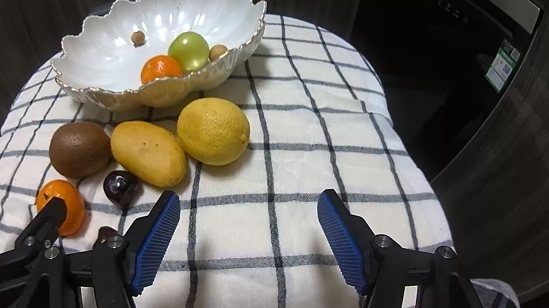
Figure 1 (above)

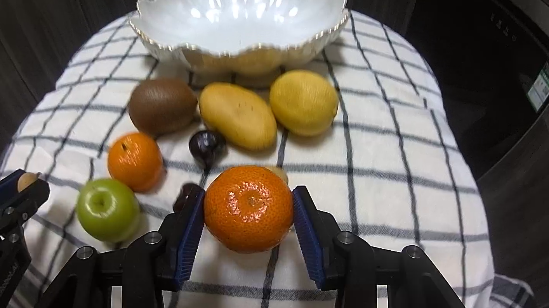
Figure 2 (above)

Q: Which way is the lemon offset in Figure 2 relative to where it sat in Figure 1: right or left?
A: Right.
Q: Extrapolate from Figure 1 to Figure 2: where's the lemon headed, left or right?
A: Right.
